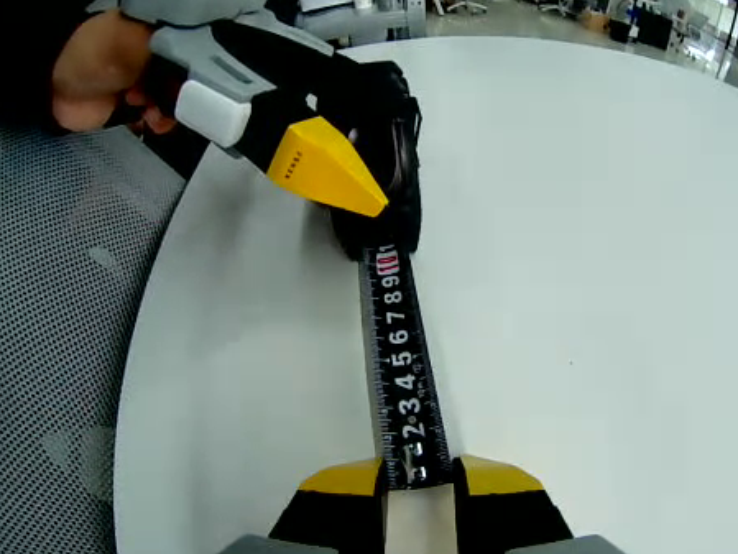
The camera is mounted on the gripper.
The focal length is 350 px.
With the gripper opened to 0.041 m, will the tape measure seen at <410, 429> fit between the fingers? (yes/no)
Yes.
